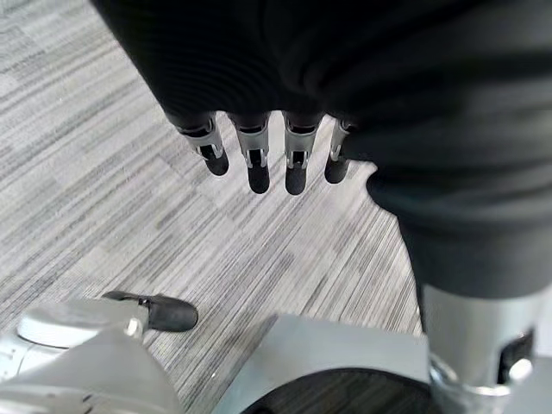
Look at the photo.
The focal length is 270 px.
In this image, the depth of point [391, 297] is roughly 71.3 cm.
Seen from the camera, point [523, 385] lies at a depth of 21.3 cm.
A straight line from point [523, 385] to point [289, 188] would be 24.2 cm long.
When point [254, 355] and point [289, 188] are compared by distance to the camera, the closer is point [289, 188].
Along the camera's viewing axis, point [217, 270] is 57.2 cm out.
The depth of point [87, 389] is 16.8 cm.
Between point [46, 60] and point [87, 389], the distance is 66.8 cm.
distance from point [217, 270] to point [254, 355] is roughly 18.4 cm
